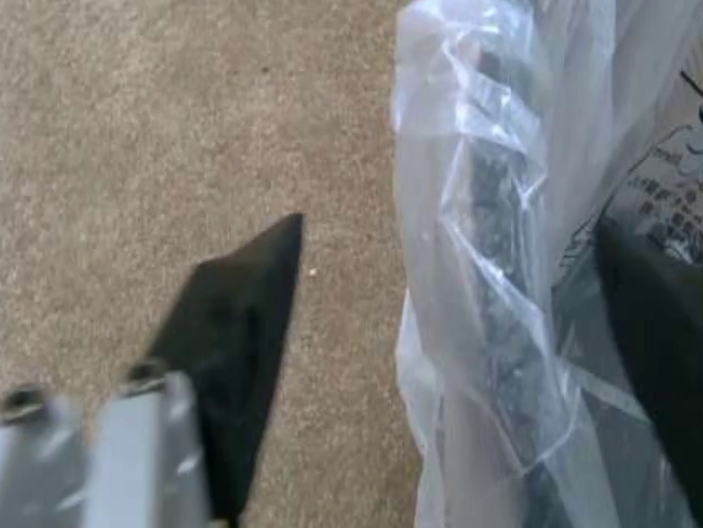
Checking the spot at pixel (88, 162) against the spot at pixel (373, 441), the farther from the camera turns out to be the spot at pixel (88, 162).
Checking the spot at pixel (273, 466) against the spot at pixel (159, 6), the farther from the camera turns out to be the spot at pixel (159, 6).
From the lens, the spot at pixel (152, 80) is about 37.5 centimeters away.
The distance from the camera to the spot at pixel (239, 36) comes out to 37.8 centimeters.
The spot at pixel (363, 176) sits 35.0 centimeters from the camera.
